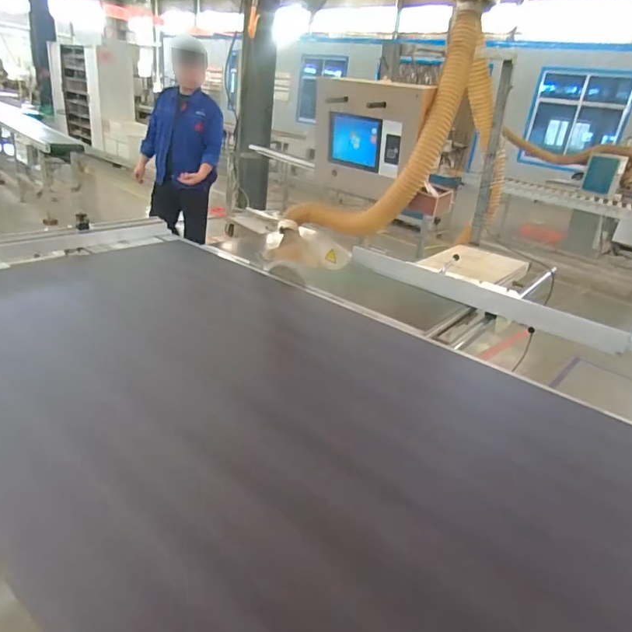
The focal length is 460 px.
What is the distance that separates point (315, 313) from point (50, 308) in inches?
34.29

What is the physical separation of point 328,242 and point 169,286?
655 mm

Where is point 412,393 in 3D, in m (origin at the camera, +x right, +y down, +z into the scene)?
(0.264, 0.211, 1.248)

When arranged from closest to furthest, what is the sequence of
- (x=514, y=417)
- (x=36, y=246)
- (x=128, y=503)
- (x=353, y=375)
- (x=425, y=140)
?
(x=128, y=503) < (x=514, y=417) < (x=353, y=375) < (x=425, y=140) < (x=36, y=246)

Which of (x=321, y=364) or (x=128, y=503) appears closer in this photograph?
(x=128, y=503)

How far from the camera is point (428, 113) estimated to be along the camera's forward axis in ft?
4.739

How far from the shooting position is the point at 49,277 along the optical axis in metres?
1.775

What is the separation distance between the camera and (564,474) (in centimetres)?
105.0

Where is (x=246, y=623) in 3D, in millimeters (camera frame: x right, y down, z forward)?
(-100, 443, 673)

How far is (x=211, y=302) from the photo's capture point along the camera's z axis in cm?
176.1

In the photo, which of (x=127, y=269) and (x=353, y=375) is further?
(x=127, y=269)

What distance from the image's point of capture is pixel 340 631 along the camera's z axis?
69.1 cm

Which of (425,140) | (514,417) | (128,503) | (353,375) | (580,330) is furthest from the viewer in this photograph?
(580,330)

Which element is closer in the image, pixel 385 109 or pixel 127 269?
pixel 385 109

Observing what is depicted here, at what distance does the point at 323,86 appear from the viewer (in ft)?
5.228

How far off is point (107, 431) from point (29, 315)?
0.708m

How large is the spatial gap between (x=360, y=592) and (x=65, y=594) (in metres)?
0.437

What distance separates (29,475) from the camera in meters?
0.844

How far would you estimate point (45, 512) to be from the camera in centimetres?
79.0

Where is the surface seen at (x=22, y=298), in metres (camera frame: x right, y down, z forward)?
(-0.956, -0.057, 1.552)

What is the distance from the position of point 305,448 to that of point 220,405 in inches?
8.96

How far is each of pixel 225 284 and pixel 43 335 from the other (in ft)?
2.411

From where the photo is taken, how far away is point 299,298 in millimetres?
1838
